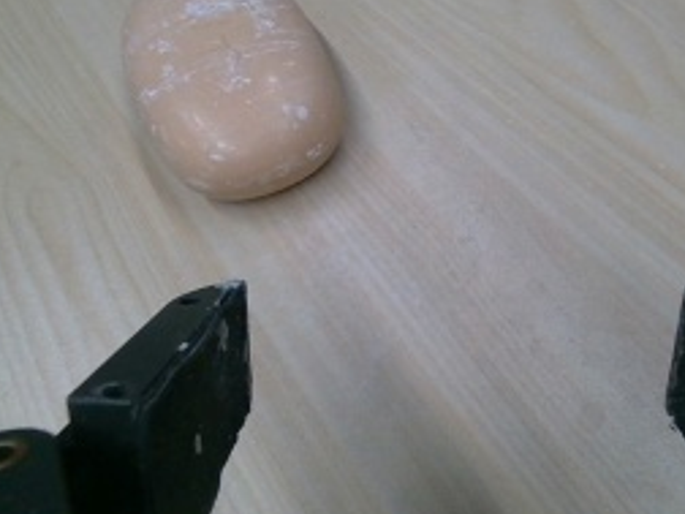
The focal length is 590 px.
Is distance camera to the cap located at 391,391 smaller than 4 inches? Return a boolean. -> Can't see any cap
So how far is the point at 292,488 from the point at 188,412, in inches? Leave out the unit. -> 2.8
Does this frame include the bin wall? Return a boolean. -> False
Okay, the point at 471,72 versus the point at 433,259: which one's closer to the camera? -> point at 433,259
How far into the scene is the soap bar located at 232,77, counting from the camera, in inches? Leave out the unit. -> 6.6
